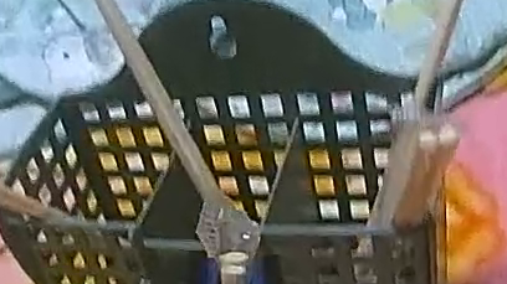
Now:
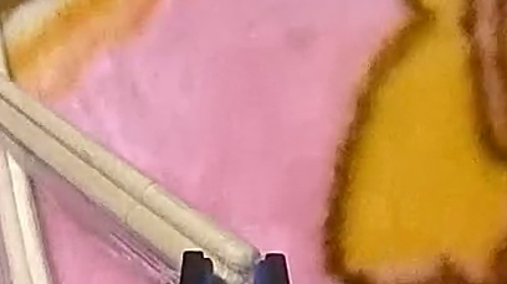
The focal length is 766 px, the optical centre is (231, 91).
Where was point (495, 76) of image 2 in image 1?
out of view
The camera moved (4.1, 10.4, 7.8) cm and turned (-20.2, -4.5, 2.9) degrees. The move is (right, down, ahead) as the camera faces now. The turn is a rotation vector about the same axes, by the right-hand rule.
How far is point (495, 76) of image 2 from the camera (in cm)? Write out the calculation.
Match in image 1: out of view, so can't triangulate
Estimated depth ≈ 18.5 cm
